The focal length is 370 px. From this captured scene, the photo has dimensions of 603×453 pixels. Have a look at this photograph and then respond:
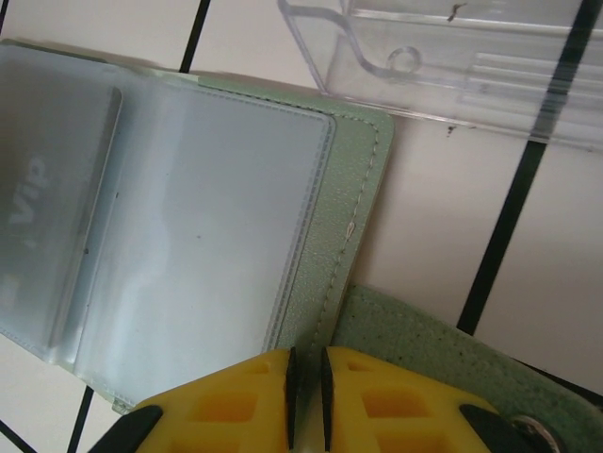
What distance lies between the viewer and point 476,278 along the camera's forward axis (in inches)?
3.25

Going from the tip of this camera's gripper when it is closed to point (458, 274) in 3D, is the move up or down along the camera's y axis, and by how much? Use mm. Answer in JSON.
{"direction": "up", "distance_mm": 25}

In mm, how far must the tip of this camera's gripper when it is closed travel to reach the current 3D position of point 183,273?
43

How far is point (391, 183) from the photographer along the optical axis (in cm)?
9.0

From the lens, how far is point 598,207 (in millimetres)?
75

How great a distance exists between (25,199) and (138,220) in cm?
5.1

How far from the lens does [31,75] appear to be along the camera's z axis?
130 millimetres

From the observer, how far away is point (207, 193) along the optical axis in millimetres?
102

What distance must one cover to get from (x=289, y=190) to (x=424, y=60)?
0.146ft

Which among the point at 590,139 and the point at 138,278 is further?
the point at 138,278

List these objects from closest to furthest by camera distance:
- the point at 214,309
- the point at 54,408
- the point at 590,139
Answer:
the point at 590,139 < the point at 214,309 < the point at 54,408

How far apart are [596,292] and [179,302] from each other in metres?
0.099

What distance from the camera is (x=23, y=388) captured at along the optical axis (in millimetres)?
137

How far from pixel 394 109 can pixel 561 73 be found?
0.114 ft

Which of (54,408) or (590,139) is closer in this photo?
(590,139)

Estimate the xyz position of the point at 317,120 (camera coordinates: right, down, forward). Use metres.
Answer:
(0.004, -0.028, 0.094)

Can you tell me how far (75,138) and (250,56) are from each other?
6.4 centimetres

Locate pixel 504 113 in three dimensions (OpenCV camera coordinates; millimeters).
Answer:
(45, -26, 81)

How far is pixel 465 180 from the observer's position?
8.4 cm

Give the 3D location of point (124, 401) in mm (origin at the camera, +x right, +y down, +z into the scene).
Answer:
(-54, 52, 112)

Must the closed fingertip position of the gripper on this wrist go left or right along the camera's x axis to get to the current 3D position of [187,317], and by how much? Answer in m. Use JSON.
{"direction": "left", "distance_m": 0.034}

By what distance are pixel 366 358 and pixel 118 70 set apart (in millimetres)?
113

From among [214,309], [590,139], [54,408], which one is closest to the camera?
[590,139]

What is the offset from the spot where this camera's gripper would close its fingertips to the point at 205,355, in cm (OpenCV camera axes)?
(-2.8, -0.1, 0.8)

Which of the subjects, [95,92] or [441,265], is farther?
[95,92]

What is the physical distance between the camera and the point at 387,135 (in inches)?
3.45

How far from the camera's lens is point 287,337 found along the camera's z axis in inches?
3.66
